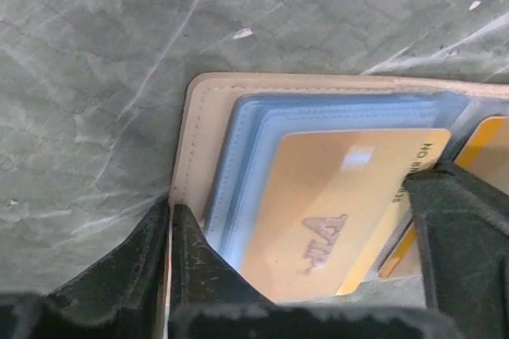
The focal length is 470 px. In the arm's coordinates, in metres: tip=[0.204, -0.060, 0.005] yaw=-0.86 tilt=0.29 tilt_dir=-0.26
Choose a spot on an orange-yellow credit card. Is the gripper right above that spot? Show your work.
Orange-yellow credit card: pixel (335, 195)
Spot straight below the gripper: (170, 208)
Offset right in the picture ≈ 0.051 m
Offset up in the picture ≈ 0.007 m
Picture right, in the arm's axes = (cos(yaw), sin(yaw)) = (cos(-0.86), sin(-0.86)) = (0.652, -0.758)
Picture up, in the arm's axes = (-sin(yaw), cos(yaw)) = (0.758, 0.652)
Move = offset right × picture right + offset up × picture up = 0.051 × (0.652, -0.758) + 0.007 × (0.758, 0.652) = (0.039, -0.034) m
New position = tip + move = (0.204, -0.060) + (0.039, -0.034) = (0.243, -0.094) m
Distance to move = √(0.039² + (-0.034)²) = 0.052 m
Lined up (within 0.02 m)? 0.052 ≥ 0.02, so no
